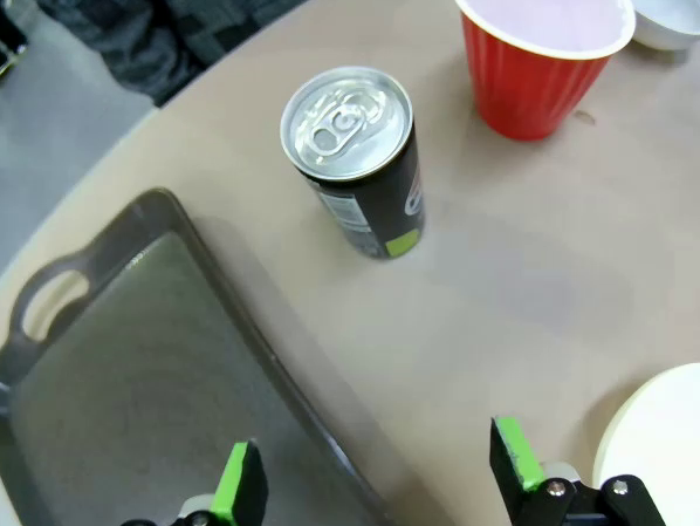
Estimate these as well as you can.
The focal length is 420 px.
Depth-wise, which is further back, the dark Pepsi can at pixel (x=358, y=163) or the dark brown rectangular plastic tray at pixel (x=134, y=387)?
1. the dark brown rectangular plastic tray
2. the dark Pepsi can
1.
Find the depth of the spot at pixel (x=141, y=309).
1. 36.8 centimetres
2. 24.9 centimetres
2.
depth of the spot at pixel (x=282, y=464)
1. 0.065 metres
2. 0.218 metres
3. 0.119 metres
2.
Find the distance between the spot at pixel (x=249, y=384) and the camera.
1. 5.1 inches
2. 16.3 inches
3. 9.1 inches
3.
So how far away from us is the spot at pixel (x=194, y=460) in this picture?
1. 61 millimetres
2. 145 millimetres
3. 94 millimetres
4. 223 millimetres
4.
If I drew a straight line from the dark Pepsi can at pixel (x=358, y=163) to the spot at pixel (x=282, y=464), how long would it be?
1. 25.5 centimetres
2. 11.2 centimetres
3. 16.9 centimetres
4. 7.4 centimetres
3.
